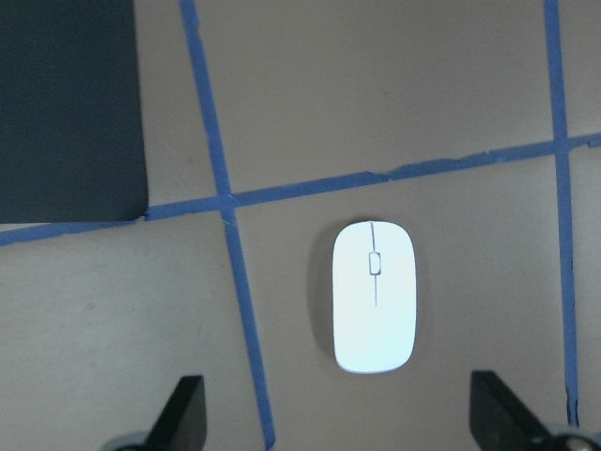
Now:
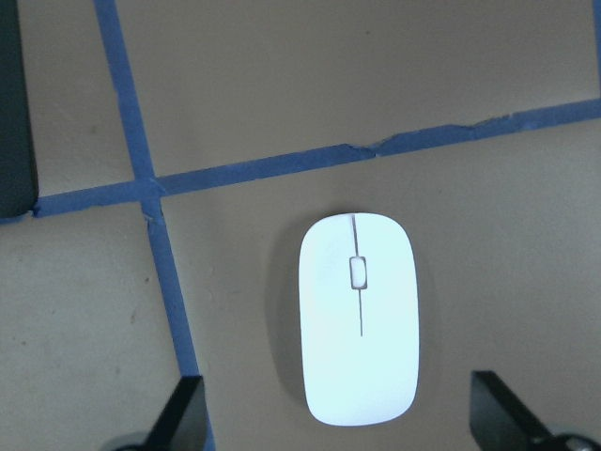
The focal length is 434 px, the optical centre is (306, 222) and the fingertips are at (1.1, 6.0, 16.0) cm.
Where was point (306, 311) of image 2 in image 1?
[337, 289]
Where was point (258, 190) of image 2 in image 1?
[304, 203]
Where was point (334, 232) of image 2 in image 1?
[358, 234]
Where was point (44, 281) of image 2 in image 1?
[150, 266]
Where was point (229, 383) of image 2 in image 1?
[279, 341]
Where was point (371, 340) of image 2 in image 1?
[382, 310]
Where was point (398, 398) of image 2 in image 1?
[401, 352]
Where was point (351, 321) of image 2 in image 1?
[369, 297]
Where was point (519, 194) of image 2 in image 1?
[492, 208]
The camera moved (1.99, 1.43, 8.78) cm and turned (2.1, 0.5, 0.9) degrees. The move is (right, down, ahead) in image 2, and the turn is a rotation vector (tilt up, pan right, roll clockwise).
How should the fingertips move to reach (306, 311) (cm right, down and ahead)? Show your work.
Match in image 1: (337, 289)
Lens distortion: small
With the camera's turn undone = (337, 289) rotated by (-2.1, -0.5, -0.9) degrees = (335, 305)
Parallax in x = 335 - 306 = 29 px
Pixels from centre = 335 - 306 = 29 px
Depth = (focal length * move right - pixels from centre * move ahead) / parallax = (434 * 1.99 - 29 * 8.78) / 29 = (863.66 - 254.62) / 29 = 609.04 / 29 = 21.0 cm
Right of the camera = (x - centre x) * depth / focal length = (306 - 306) * 21.0 / 434 = 0.0 cm
Down from the camera = (y - centre y) * depth / focal length = (311 - 222) * 21.0 / 434 = 4.3 cm
Offset = (right, down, depth) - fingertips = (0.0, 4.3, 21.0) - (1.1, 6.0, 16.0) = (-1.1, -1.7, 5.0) cm
Between the fingers? no
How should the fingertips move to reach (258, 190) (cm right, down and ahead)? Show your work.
Match in image 1: (304, 203)
Lens distortion: small
With the camera's turn undone = (304, 203) rotated by (-2.1, -0.5, -0.9) degrees = (300, 219)
Parallax in x = 300 - 258 = 42 px
Pixels from centre = 300 - 306 = -6 px
Depth = (focal length * move right - pixels from centre * move ahead) / parallax = (434 * 1.99 - (-6) * 8.78) / 42 = (863.66 - (-52.68)) / 42 = 916.34 / 42 = 21.8 cm
Right of the camera = (x - centre x) * depth / focal length = (258 - 306) * 21.8 / 434 = -2.4 cm
Down from the camera = (y - centre y) * depth / focal length = (190 - 222) * 21.8 / 434 = -1.6 cm
Offset = (right, down, depth) - fingertips = (-2.4, -1.6, 21.8) - (1.1, 6.0, 16.0) = (-3.5, -7.6, 5.8) cm
Between the fingers? no
